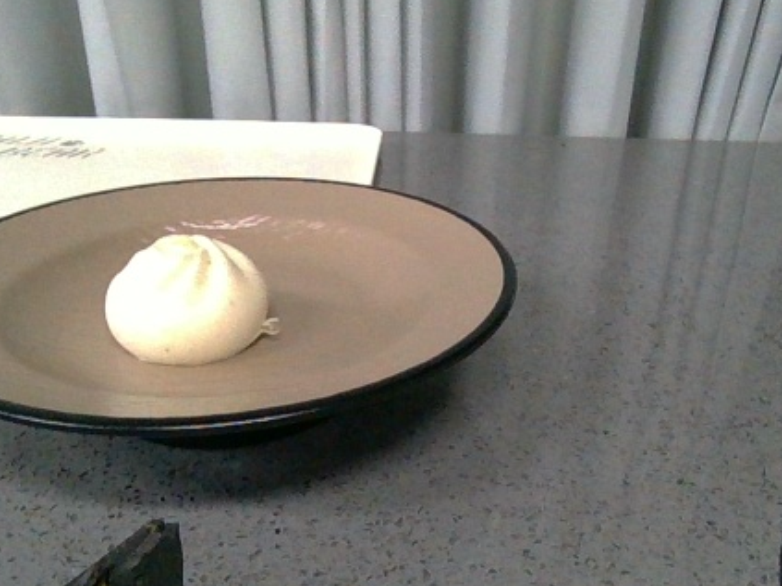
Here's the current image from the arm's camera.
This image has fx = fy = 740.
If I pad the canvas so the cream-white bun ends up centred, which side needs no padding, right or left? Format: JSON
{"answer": "right"}
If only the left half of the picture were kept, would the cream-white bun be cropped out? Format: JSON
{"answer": "no"}
